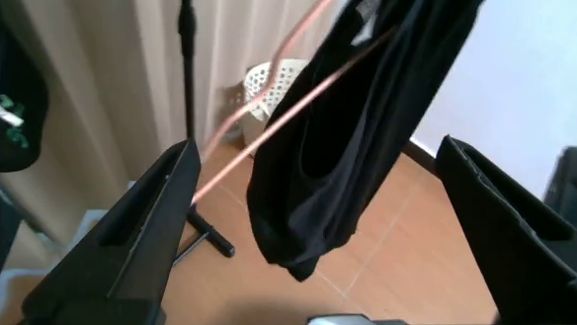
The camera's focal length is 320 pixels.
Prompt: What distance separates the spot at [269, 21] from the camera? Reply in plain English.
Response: I'd estimate 116.7 centimetres.

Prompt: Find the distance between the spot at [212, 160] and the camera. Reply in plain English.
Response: Looks like 142.2 centimetres.

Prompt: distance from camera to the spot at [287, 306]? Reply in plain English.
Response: It's roughly 110.1 centimetres from the lens.

